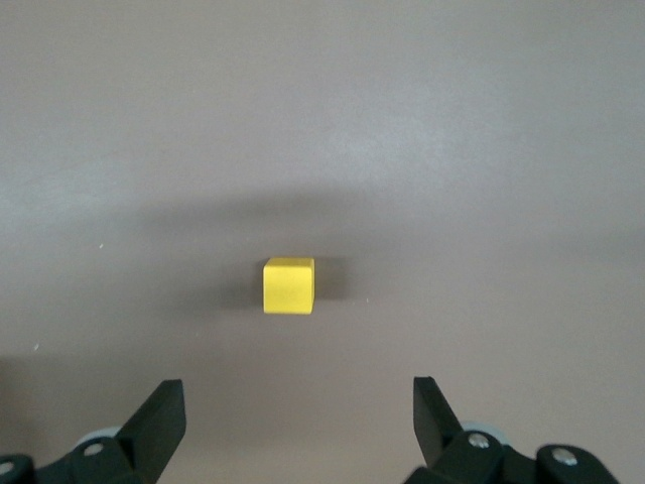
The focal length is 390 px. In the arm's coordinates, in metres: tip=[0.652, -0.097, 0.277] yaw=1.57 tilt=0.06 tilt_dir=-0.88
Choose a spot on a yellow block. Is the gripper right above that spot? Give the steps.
Yellow block: pixel (287, 274)
Going straight down, the gripper lands at: (323, 258)
Gap right in the image ≈ -0.035 m
Gap up in the image ≈ -0.007 m
Image right, in the arm's axes = (cos(yaw), sin(yaw)) = (cos(1.57), sin(1.57)) = (0.001, 1.000)
Image up, in the arm's axes = (-sin(yaw), cos(yaw)) = (-1.000, 0.001)
Move = gap right × image right + gap up × image up = -0.035 × (0.001, 1.000) + (-0.007) × (-1.000, 0.001) = (0.007, -0.035) m
Target = tip + move = (0.652, -0.097) + (0.007, -0.035) = (0.659, -0.132) m
Distance to move = √(0.007² + (-0.035)²) = 0.036 m
Lined up (within 0.02 m)? 0.036 ≥ 0.02, so no
